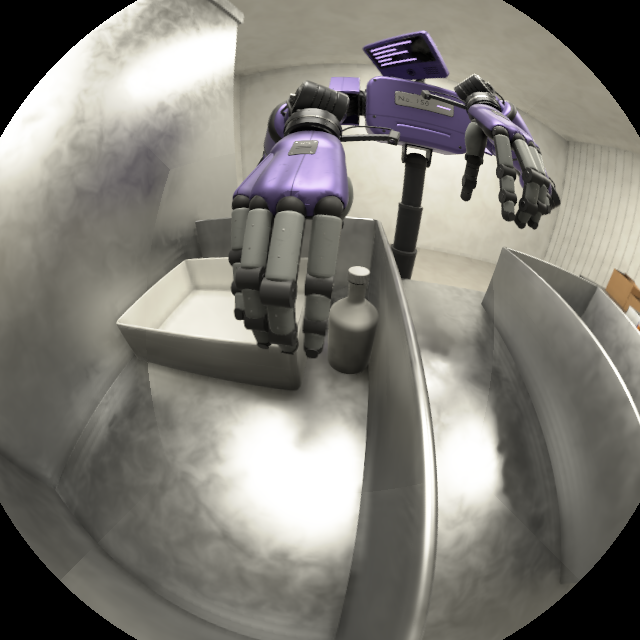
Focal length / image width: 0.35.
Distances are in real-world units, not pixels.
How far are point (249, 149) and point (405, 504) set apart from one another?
442.6 centimetres

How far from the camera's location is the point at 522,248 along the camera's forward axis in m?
3.046

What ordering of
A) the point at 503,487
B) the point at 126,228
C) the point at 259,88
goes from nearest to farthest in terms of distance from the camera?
1. the point at 503,487
2. the point at 126,228
3. the point at 259,88

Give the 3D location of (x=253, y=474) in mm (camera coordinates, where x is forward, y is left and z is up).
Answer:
(292, 109, -254)

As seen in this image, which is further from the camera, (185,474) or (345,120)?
(345,120)

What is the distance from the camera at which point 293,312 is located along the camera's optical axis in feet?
0.696

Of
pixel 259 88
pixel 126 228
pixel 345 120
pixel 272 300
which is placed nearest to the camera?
pixel 272 300

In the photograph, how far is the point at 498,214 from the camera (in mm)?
2840

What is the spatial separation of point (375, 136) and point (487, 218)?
4309 mm

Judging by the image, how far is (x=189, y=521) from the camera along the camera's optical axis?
0.672 feet

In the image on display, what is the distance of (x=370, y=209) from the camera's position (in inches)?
134.11

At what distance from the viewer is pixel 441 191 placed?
9.601 feet

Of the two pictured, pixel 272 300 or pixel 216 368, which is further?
pixel 216 368

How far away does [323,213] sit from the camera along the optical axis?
7.63 inches

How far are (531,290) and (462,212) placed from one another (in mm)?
3747

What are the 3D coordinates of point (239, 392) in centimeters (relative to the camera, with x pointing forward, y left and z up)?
(42.1, 16.6, -15.0)

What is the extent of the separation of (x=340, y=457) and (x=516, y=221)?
493 millimetres

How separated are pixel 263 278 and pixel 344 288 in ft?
1.860

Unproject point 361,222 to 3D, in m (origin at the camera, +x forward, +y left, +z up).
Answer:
(0.610, -0.123, 0.290)

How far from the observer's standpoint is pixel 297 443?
0.342 m

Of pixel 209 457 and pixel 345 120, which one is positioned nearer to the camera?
pixel 209 457

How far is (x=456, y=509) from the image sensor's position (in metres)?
0.221

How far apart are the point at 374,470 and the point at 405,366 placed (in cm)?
15.0
